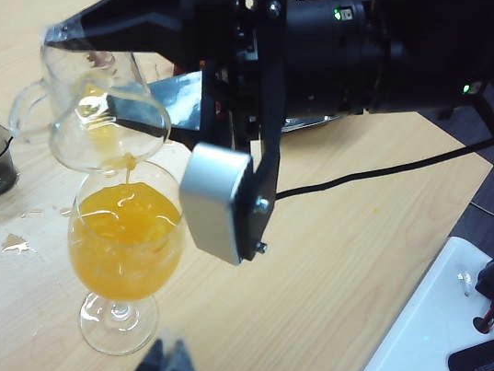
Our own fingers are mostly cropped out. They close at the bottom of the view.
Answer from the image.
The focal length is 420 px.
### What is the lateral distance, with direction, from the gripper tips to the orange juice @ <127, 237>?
0.044 metres to the left.

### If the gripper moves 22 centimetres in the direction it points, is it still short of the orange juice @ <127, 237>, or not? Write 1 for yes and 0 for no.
0

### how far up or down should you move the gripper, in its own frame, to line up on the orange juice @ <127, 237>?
0.077 metres down.

